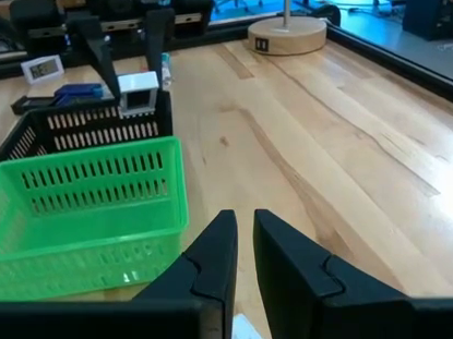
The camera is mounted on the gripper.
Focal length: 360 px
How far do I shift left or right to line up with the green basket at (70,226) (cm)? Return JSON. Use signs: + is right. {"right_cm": -13.6}
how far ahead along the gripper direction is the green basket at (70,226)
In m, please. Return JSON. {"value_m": 0.170}
